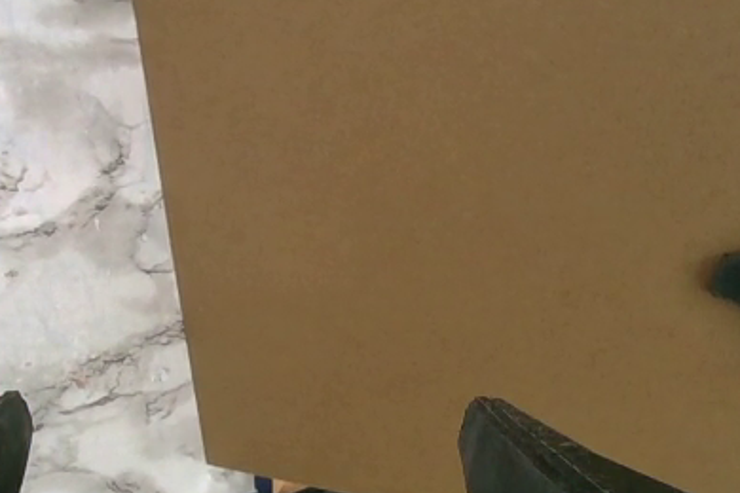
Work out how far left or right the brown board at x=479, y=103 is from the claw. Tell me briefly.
0.085 meters to the right, roughly.
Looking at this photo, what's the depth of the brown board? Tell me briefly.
Around 0.292 meters.
